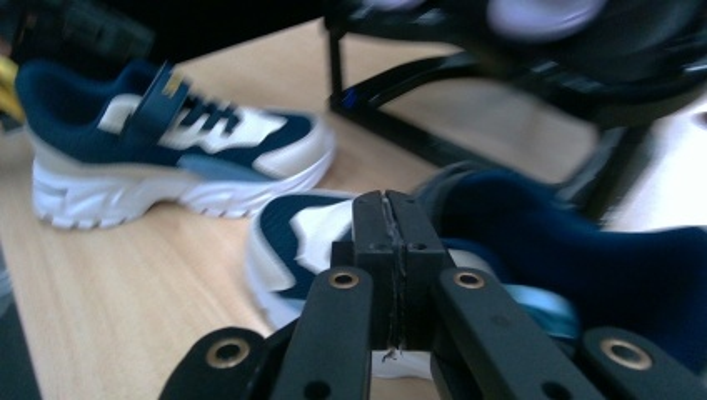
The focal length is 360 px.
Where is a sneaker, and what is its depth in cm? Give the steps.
Location: (140, 145)
Edges: (34, 144), (334, 144)
Size in pixels = 334 - 34 = 300 px
Physical size ~ 19.8 cm
Depth = focal length * physical size / size in pixels = 360 * 19.8 / 300 = 23.8 cm
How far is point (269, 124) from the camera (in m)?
0.268
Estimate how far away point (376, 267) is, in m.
0.078
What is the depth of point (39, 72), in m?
0.228
